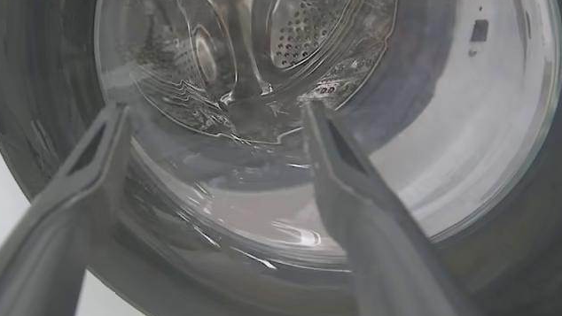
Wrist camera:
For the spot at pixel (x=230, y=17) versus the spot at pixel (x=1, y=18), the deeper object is the spot at pixel (x=230, y=17).
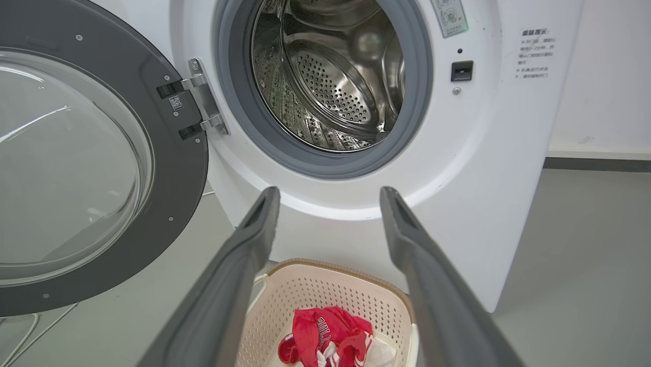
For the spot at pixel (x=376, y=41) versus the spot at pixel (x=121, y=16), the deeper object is the spot at pixel (x=376, y=41).
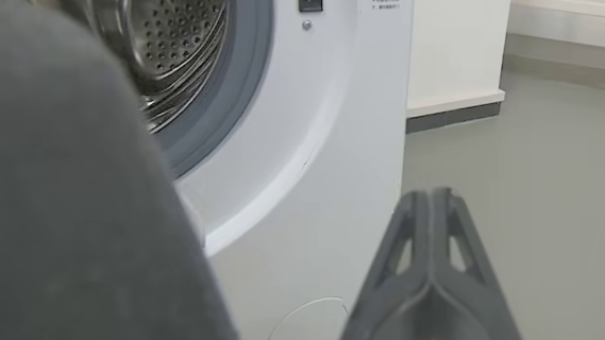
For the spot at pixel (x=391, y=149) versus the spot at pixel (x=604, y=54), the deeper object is the spot at pixel (x=604, y=54).
